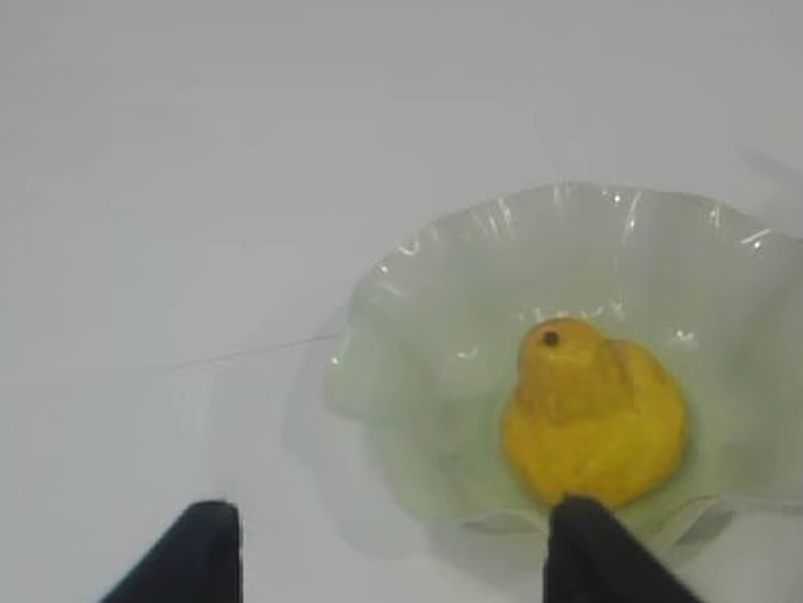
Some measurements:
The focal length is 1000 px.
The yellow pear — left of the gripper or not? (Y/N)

N.

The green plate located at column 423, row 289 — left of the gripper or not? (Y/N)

N.

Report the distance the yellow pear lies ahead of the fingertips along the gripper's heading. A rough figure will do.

Around 238 millimetres.

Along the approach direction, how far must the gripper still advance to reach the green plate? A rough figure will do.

Around 350 millimetres.

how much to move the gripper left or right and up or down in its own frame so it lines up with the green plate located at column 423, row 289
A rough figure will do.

Right by 20 millimetres / down by 92 millimetres.

